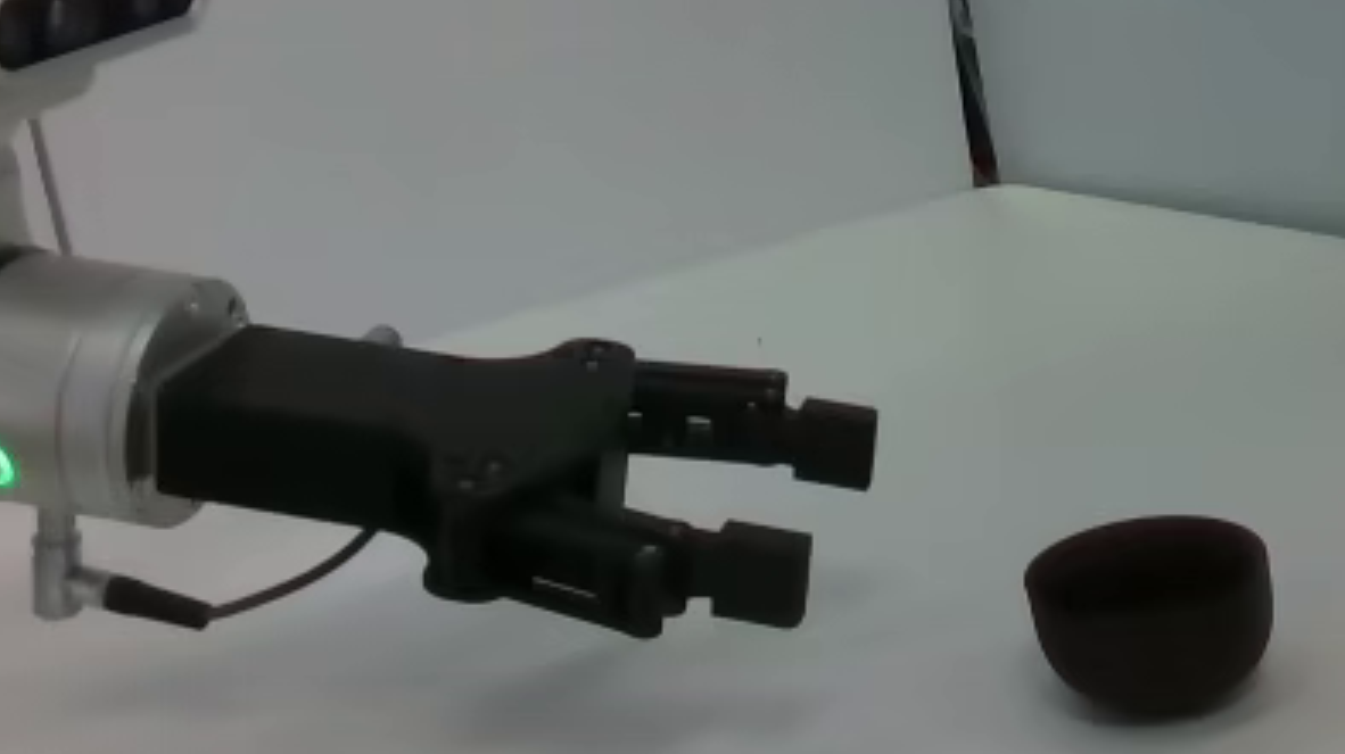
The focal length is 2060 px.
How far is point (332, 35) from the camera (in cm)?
82.9
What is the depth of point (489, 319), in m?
0.89
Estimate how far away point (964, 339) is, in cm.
74.5
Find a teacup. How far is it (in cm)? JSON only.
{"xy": [1148, 615], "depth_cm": 41.4}
